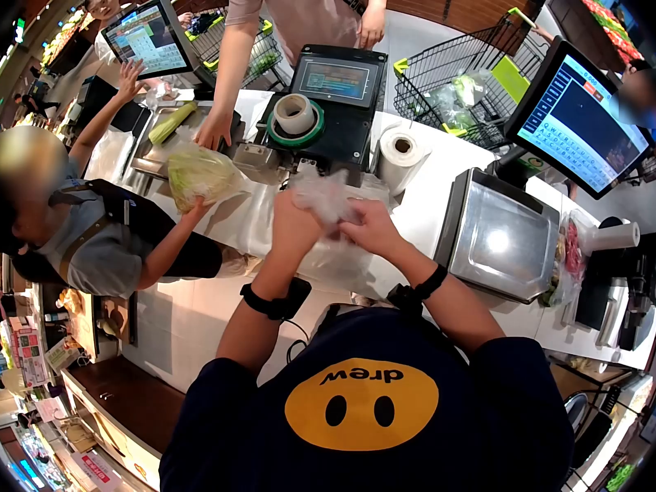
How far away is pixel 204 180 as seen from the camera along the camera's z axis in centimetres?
59.3

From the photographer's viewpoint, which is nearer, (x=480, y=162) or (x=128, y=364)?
(x=480, y=162)

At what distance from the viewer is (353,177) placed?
0.466 m

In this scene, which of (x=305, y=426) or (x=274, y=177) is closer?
(x=305, y=426)

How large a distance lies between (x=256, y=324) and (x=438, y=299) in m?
0.284

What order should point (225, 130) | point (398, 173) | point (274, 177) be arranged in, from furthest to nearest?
point (225, 130) → point (398, 173) → point (274, 177)

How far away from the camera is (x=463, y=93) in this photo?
1.041m

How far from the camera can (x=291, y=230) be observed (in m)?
0.330

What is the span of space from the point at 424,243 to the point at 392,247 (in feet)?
1.268

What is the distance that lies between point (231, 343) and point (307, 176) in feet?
0.898

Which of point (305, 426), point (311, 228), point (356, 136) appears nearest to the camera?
point (305, 426)

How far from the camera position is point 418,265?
1.301 ft

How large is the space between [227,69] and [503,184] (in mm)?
871

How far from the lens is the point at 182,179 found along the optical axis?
571mm

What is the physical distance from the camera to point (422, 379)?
0.860 ft

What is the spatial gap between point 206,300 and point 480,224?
66.31 inches

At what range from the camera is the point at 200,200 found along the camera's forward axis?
63.5 centimetres

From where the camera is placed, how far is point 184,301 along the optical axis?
1603 millimetres

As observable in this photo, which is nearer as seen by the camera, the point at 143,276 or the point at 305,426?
the point at 305,426

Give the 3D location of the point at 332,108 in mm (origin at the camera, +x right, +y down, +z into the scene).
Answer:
(10, -230, 378)

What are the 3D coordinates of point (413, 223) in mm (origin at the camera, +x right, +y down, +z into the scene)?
(268, -70, 762)

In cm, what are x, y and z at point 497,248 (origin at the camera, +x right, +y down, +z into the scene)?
(45.3, 0.6, 56.5)

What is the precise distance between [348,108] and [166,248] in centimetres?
62.3
